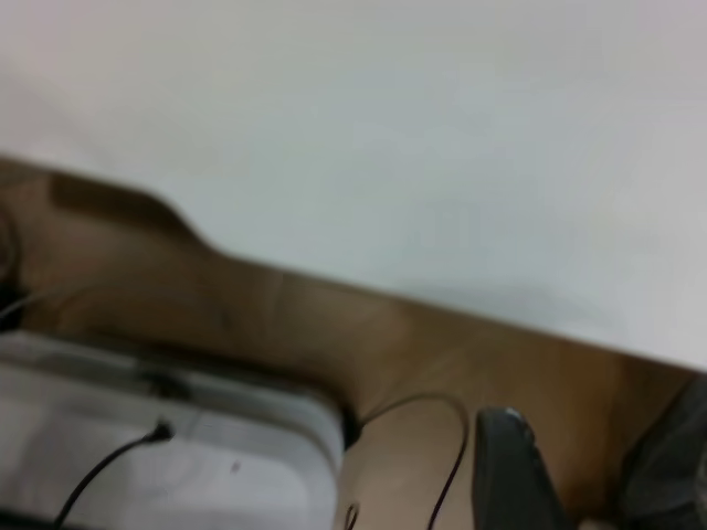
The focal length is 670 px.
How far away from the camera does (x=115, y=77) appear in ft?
1.354

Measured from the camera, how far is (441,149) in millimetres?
401

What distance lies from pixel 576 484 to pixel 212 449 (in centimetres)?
63.4

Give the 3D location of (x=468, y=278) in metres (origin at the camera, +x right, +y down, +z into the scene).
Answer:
(0.073, 0.005, 0.403)

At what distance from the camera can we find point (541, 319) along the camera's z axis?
40.4cm

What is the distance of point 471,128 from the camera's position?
1.310 feet

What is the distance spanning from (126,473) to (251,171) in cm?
38.2

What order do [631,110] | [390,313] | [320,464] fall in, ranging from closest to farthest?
[631,110] < [320,464] < [390,313]

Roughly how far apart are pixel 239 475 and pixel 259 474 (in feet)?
0.063

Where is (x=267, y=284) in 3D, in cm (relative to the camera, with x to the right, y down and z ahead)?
(-12.2, 2.1, 102.3)

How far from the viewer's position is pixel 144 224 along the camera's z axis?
1023 millimetres

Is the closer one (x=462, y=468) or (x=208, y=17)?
(x=208, y=17)

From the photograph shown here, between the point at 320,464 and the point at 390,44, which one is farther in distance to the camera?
the point at 320,464

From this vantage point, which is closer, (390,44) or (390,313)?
(390,44)

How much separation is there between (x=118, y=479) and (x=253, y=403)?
0.159 meters

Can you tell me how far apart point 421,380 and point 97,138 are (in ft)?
2.343

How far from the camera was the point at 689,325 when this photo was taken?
0.393m

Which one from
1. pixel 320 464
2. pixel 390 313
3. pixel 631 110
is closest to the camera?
pixel 631 110

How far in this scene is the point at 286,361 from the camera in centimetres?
102.9

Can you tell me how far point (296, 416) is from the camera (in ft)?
2.389

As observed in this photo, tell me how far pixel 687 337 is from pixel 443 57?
21.7 centimetres

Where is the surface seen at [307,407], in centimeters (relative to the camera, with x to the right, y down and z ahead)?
(-4.5, 15.6, 76.3)

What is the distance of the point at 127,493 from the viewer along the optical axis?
0.648 metres
